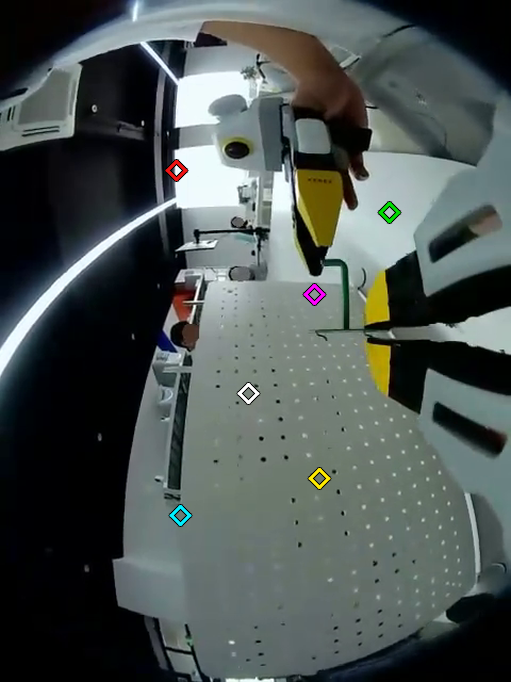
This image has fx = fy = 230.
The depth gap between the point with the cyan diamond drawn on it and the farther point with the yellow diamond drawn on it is 4.1 cm.
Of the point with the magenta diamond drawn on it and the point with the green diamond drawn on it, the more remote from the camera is the point with the magenta diamond drawn on it.
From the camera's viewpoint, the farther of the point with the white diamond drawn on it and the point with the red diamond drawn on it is the point with the red diamond drawn on it.
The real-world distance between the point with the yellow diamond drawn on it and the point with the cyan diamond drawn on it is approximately 15.3 cm.
